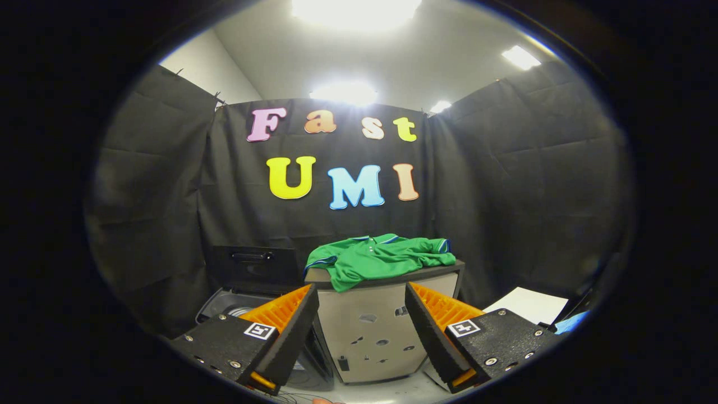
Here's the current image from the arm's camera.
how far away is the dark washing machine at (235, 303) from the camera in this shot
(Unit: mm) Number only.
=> 506
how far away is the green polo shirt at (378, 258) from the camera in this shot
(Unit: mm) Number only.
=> 453
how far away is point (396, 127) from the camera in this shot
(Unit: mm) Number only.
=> 1327
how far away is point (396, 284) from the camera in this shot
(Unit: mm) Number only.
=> 372
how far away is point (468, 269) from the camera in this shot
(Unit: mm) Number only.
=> 996
